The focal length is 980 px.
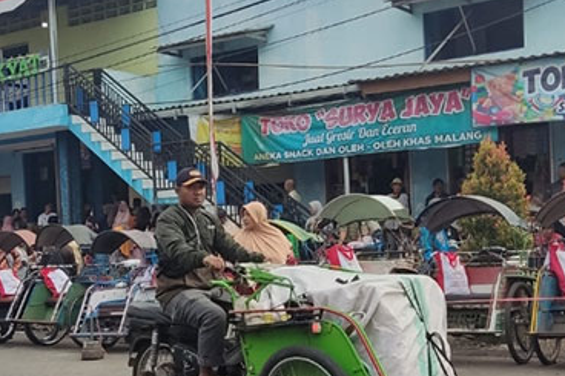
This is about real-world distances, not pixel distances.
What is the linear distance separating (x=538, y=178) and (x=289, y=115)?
470 cm

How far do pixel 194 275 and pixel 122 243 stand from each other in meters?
7.66

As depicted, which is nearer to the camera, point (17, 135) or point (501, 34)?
point (501, 34)

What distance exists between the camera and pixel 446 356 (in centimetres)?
646

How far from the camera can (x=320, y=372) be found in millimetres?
6104

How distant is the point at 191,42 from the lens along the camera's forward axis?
21.0 m

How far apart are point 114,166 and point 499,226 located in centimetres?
889

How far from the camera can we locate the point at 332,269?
6748 mm

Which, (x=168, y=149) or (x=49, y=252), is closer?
(x=49, y=252)

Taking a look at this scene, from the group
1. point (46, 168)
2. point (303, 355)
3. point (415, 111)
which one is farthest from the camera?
point (46, 168)

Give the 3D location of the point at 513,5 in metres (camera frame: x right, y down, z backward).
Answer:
(4.11, -3.26, -18.04)

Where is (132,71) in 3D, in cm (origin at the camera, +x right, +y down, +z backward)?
(-362, -282, -2346)

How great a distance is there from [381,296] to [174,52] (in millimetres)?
16482

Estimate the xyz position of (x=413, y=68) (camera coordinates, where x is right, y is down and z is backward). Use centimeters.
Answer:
(245, -225, -1879)

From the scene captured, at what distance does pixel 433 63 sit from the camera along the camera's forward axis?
18.6m

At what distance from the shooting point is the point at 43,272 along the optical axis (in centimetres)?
1378

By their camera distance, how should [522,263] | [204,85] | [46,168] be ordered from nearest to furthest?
[522,263] < [204,85] < [46,168]

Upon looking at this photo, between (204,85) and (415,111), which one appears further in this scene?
(204,85)

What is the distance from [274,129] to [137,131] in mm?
2907

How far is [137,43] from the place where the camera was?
2344 centimetres

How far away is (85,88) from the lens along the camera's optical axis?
20.6 metres

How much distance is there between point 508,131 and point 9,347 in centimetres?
942

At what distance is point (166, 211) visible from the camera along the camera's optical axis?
700cm
